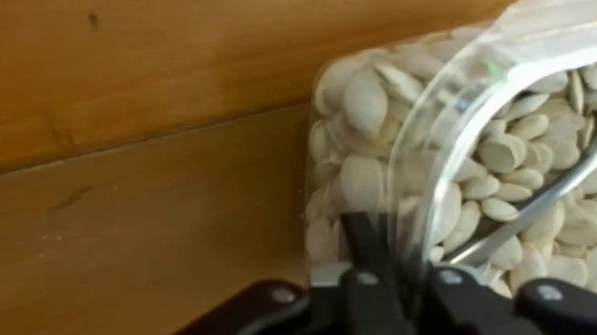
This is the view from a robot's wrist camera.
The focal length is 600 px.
(1) checking depth order, point (15, 29) or point (185, 52) nearer the camera?
Solution: Point (15, 29)
(2) How far does point (200, 270) lie from the point of view of this shot?
Solution: 18.6 cm
(3) I'd like to know which is nearer the camera: point (261, 70) or point (50, 233).
Solution: Point (50, 233)
(4) In this picture, how far from the camera is point (121, 25)?
Solution: 14.7 cm
